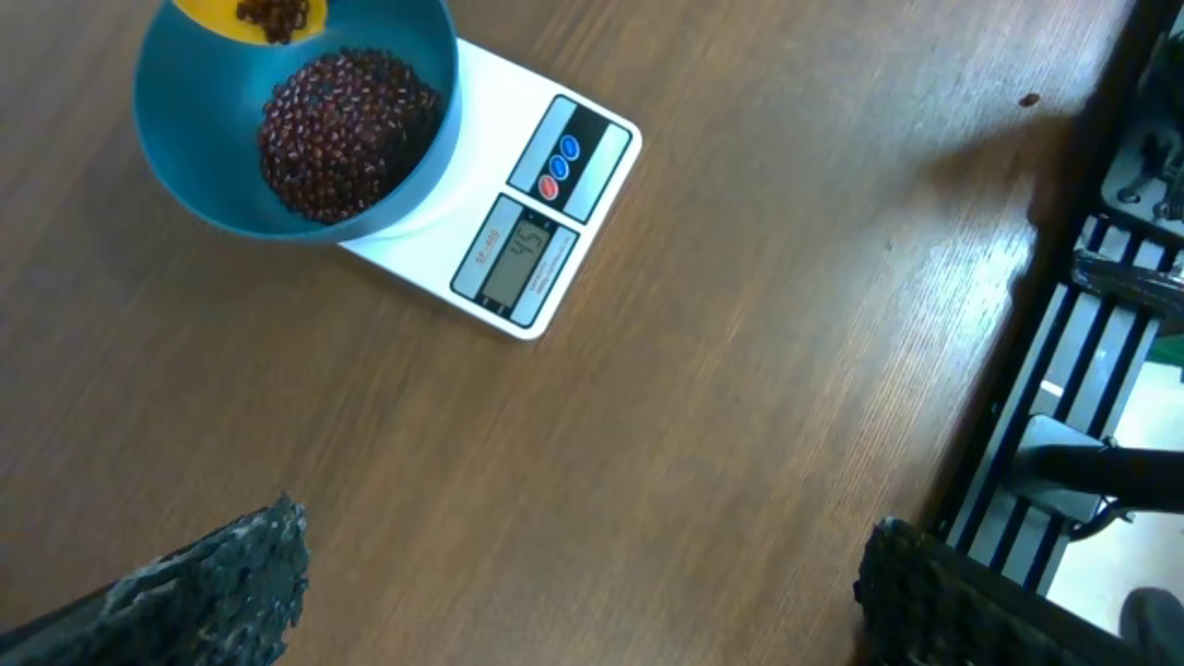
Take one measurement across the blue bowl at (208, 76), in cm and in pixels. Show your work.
Actual size ≈ 16.5 cm
Opposite edges: (135, 121), (459, 121)
Apparent size = 459 − 135 = 324 px
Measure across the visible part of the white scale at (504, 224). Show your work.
Actual size ≈ 15.2 cm
Opposite edges: (439, 296), (553, 82)
Apparent size = √((553 − 439)² + (296 − 82)²) = 242 px
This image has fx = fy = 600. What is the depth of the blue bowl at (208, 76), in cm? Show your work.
Depth = focal length × actual size / apparent size = 600 × 16.5 / 324 = 30.6 cm
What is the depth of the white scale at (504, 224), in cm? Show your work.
Depth = focal length × actual size / apparent size = 600 × 15.2 / 242 = 37.7 cm
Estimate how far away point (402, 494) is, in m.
0.368
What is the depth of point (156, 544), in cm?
37.0
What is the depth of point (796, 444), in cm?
36.3
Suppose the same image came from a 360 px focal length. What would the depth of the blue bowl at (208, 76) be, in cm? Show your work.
Depth = focal length × actual size / apparent size = 360 × 16.5 / 324 = 18.3 cm
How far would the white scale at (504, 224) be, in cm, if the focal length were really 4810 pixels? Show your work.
Depth = focal length × actual size / apparent size = 4810 × 15.2 / 242 = 302.1 cm
